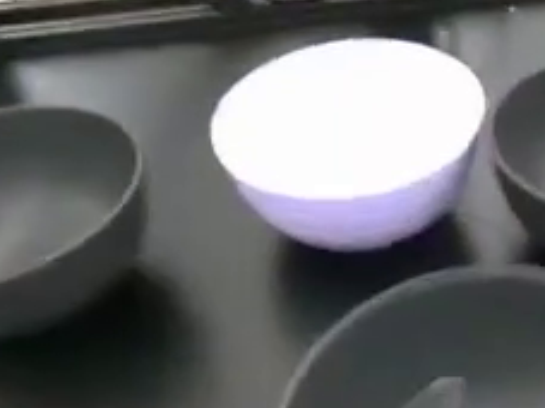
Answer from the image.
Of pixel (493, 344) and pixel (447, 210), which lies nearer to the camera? pixel (493, 344)
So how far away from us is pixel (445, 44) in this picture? about 60.5 centimeters
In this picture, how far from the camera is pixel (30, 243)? about 48.8 centimeters
